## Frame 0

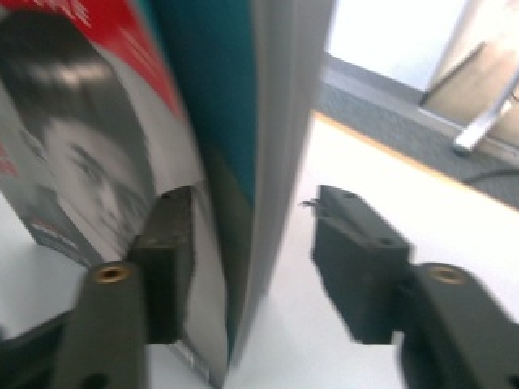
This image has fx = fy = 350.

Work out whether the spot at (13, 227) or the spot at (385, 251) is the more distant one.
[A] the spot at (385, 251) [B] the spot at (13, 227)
[B]
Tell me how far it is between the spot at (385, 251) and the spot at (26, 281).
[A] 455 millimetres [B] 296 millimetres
[B]
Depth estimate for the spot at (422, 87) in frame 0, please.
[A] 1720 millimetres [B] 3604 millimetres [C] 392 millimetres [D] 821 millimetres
[A]
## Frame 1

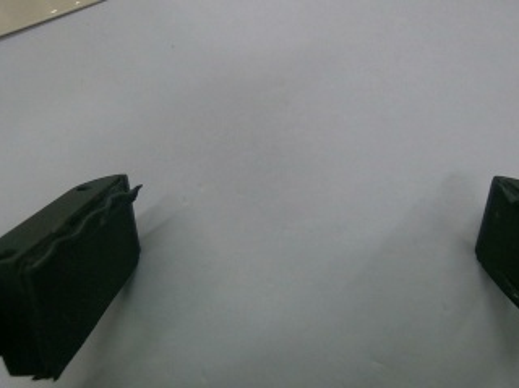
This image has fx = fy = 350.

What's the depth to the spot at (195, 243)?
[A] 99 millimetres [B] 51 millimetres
[A]
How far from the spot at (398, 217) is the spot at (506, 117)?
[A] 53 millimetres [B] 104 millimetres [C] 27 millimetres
[A]
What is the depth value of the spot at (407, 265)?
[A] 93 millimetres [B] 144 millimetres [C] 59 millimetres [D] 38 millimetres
[A]
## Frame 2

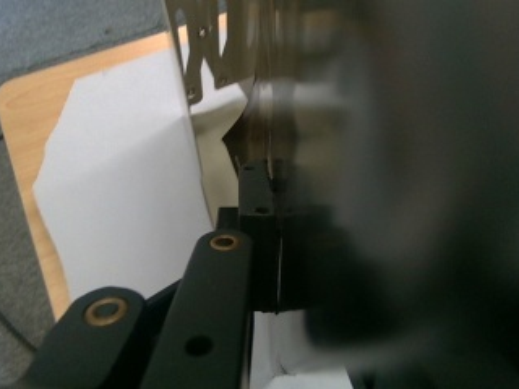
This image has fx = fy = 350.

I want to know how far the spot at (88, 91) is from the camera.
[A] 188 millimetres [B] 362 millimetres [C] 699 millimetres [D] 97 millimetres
[B]
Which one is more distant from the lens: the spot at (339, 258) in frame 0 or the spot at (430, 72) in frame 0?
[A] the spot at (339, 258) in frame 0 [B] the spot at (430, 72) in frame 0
[B]
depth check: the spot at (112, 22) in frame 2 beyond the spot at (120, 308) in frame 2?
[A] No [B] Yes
[B]
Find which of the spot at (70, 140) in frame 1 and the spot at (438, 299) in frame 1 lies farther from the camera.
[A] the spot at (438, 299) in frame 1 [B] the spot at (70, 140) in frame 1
[B]
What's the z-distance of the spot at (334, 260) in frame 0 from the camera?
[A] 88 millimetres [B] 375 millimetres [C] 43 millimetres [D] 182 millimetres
[A]
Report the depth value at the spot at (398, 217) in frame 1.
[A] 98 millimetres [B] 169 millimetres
[A]
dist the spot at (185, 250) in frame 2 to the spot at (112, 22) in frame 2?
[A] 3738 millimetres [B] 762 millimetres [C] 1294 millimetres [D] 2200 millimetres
[C]
